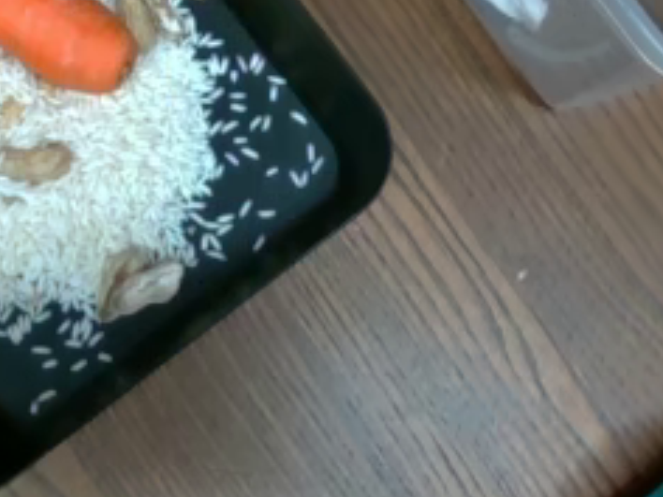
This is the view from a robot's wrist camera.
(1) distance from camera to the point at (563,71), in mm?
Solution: 322 millimetres
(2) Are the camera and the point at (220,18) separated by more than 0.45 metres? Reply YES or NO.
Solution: NO
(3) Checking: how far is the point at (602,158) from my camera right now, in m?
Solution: 0.344 metres
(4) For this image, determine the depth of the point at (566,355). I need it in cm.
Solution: 33.7 centimetres
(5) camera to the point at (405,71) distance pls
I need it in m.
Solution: 0.334 metres
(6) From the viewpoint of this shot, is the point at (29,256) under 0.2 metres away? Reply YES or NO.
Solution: NO
